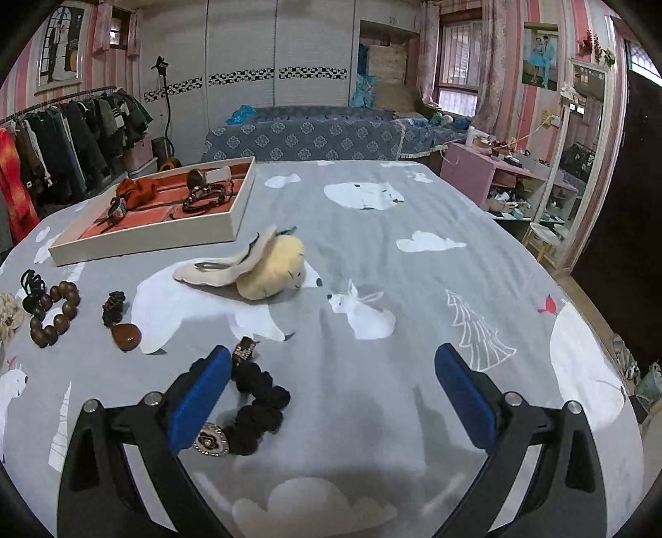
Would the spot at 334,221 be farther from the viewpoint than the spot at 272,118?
No
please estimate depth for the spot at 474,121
186 cm
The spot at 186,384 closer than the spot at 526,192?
Yes
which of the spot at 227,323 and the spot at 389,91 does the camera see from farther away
The spot at 389,91
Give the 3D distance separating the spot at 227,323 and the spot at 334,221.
17 cm
